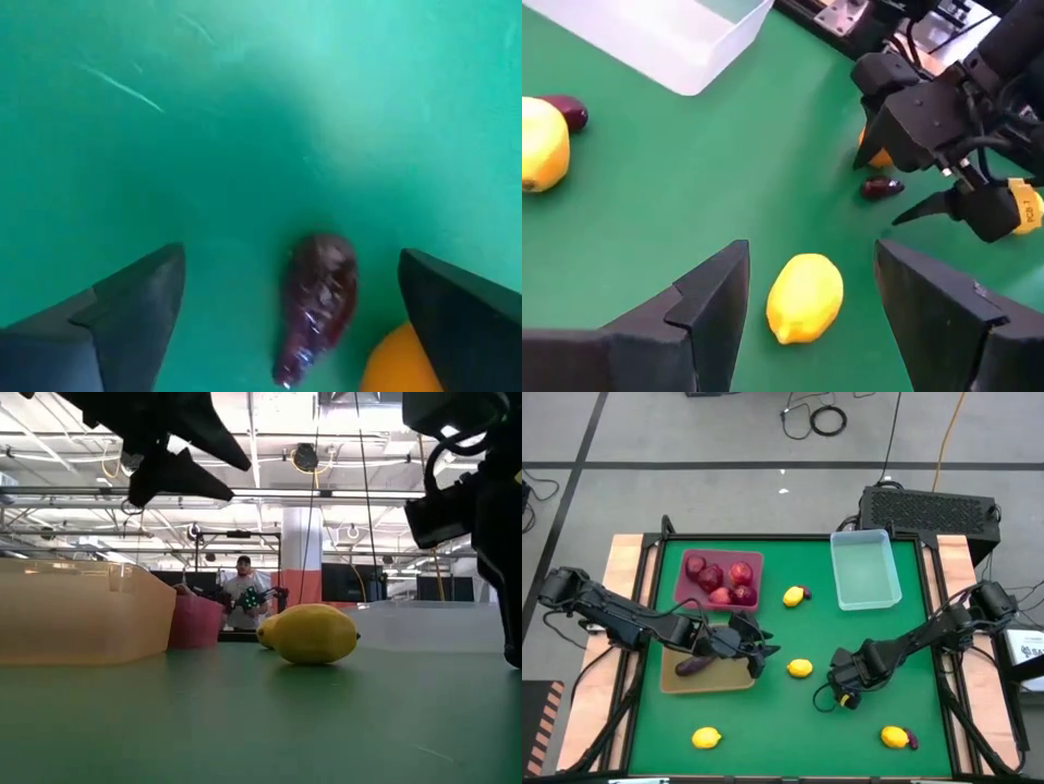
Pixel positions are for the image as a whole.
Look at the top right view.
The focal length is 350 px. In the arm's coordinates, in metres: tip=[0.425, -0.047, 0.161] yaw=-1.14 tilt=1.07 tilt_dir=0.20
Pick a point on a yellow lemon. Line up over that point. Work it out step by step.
Yellow lemon: pixel (807, 296)
Where the gripper would land: (701, 373)
Gap right in the image ≈ 0.056 m
Gap up in the image ≈ 0.043 m
Image right, in the arm's axes = (cos(yaw), sin(yaw)) = (cos(-1.14), sin(-1.14)) = (0.418, -0.909)
Image up, in the arm's axes = (-sin(yaw), cos(yaw)) = (0.909, 0.418)
Move = gap right × image right + gap up × image up = 0.056 × (0.418, -0.909) + 0.043 × (0.909, 0.418) = (0.062, -0.033) m
Goal = tip + move = (0.425, -0.047) + (0.062, -0.033) = (0.487, -0.080) m
Distance to move = √(0.062² + (-0.033)²) = 0.070 m
Lined up before the move (within 0.02 m)? 0.070 ≥ 0.02, so no
